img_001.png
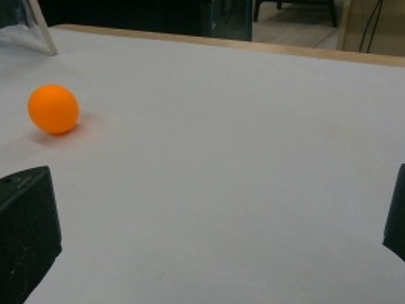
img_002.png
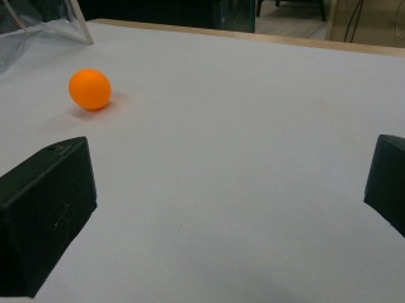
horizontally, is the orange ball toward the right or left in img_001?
left

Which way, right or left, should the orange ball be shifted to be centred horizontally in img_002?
right

